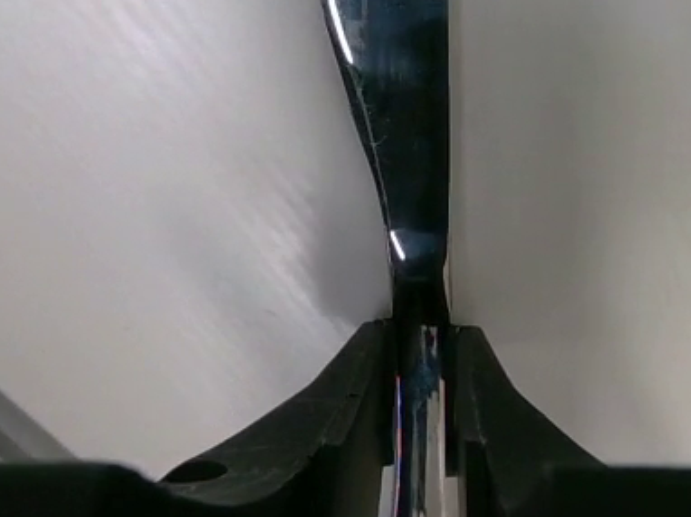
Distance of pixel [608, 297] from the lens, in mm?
It's about 142 mm away.
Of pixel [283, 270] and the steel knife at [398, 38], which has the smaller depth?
The steel knife at [398, 38], I think.
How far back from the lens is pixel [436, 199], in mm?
About 124 mm from the camera.
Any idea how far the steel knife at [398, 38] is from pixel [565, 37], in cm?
Around 3.0 cm.
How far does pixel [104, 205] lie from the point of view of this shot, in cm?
About 14.5 cm from the camera.
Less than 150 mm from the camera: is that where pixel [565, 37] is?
Yes.
